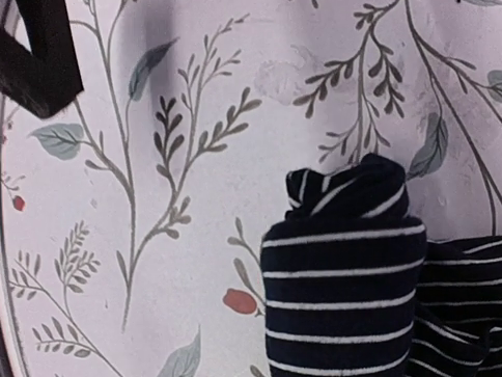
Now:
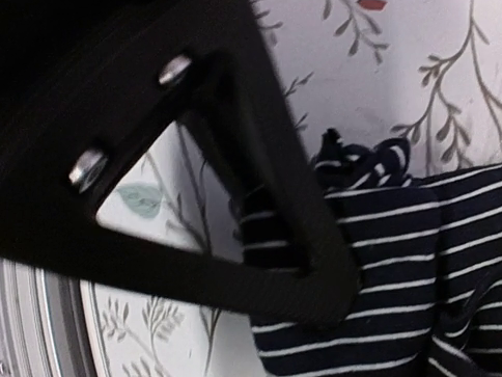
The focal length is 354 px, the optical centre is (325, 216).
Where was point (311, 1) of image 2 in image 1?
out of view
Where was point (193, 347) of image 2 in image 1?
[110, 297]
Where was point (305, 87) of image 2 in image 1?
[241, 26]
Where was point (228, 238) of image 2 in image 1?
[153, 173]
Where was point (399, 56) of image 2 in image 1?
[335, 3]
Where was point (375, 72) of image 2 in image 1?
[312, 15]
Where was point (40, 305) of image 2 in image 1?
out of view
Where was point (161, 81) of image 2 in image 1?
moved
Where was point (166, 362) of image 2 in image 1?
[80, 319]
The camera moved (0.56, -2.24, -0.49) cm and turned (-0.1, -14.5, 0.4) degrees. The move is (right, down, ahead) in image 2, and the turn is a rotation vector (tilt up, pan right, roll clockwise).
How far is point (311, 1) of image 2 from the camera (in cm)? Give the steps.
In image 1: out of view, so can't triangulate
Depth by eye ~ 12.6 cm
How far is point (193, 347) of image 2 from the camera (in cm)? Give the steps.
In image 1: (110, 297)
Lens distortion: too large to triangulate
Depth by eye ~ 12.2 cm
